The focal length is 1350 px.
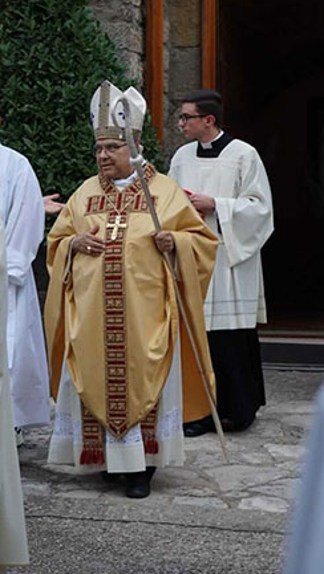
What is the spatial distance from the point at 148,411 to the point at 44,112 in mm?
3453

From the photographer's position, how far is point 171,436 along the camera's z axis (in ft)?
19.6

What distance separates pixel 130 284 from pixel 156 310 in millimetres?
178

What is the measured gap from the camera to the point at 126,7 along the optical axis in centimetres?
925

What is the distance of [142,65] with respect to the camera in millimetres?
9730

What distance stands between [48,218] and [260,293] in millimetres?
1849

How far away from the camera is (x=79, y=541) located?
5.16 metres

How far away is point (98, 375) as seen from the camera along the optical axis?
19.5 feet

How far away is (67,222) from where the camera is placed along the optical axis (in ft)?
20.3

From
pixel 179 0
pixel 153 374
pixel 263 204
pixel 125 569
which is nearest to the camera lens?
pixel 125 569

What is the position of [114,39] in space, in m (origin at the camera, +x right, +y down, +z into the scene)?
(-0.33, -1.73, 9.30)

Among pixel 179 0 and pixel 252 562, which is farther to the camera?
pixel 179 0

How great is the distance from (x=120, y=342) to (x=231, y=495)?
0.83 meters

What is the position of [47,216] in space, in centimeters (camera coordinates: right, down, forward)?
(-77, -47, 899)

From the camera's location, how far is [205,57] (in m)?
10.0

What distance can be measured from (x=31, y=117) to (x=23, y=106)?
89 millimetres

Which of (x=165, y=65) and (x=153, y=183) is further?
(x=165, y=65)

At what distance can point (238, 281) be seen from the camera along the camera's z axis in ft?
25.2

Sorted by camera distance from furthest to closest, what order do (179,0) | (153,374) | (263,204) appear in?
(179,0)
(263,204)
(153,374)

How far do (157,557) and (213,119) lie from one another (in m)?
3.37

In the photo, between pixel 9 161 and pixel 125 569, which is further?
pixel 9 161

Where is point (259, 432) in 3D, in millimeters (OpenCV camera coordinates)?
(538, 804, 7464)

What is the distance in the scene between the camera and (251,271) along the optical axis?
7.75m
